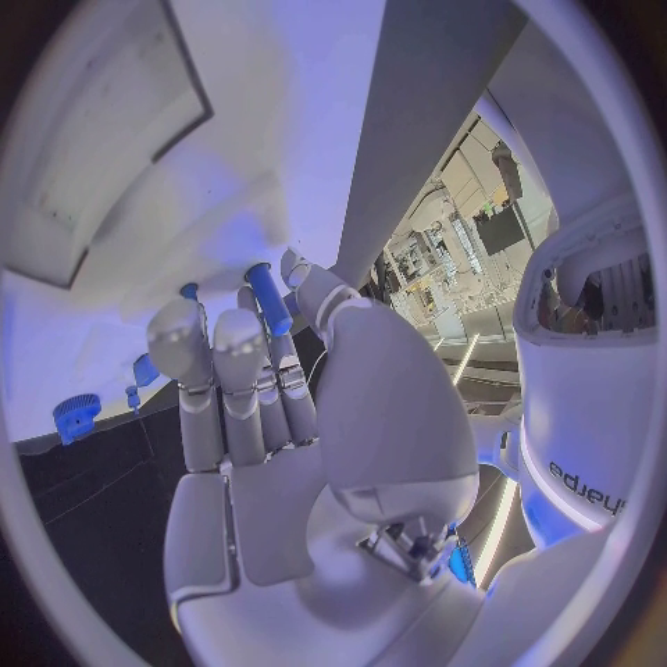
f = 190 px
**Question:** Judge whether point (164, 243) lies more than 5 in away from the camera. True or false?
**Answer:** False

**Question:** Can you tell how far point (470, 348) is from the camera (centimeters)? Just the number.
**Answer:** 361.4

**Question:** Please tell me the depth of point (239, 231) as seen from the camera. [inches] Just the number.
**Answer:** 3.6

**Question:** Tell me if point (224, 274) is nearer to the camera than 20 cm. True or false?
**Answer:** True

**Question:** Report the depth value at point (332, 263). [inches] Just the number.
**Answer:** 9.4

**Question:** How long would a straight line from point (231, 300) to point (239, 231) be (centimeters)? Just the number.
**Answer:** 6.6

